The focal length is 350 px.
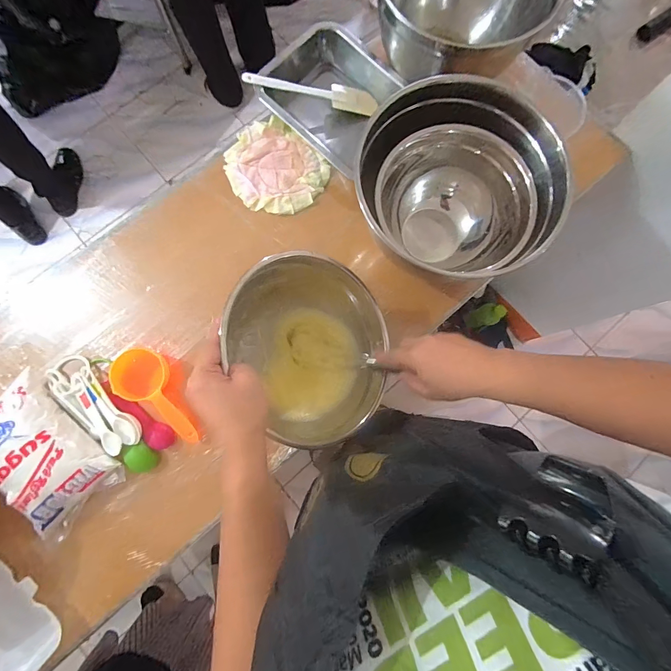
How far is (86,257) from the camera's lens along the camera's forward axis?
0.554m

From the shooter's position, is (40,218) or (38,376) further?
(40,218)

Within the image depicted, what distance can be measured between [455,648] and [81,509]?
53.4 centimetres

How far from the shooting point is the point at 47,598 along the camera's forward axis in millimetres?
471

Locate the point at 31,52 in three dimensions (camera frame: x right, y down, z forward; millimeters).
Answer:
(-1124, -1045, 1288)

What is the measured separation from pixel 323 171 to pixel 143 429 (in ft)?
1.626

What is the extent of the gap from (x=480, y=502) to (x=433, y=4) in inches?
28.86

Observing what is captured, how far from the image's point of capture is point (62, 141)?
53.62 inches

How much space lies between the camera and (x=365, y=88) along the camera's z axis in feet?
2.012

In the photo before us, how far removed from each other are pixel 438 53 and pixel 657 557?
626 mm

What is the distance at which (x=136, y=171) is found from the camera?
1.363 metres

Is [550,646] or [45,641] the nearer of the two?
[550,646]

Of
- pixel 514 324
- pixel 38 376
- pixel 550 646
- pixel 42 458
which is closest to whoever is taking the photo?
pixel 550 646

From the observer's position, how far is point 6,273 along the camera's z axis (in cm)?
129.3

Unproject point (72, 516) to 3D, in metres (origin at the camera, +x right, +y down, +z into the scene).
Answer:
(-0.369, 0.253, 0.489)

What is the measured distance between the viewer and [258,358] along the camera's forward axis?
1.649 feet

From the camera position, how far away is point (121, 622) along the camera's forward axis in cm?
84.6

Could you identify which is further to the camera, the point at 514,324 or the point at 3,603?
the point at 514,324

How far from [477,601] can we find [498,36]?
0.786 meters

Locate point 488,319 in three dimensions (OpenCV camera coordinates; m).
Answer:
(0.500, -0.054, 1.142)

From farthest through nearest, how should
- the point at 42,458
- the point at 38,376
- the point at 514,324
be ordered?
the point at 514,324
the point at 38,376
the point at 42,458

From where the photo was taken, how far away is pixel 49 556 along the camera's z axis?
1.606 feet

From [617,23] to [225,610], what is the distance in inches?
51.44
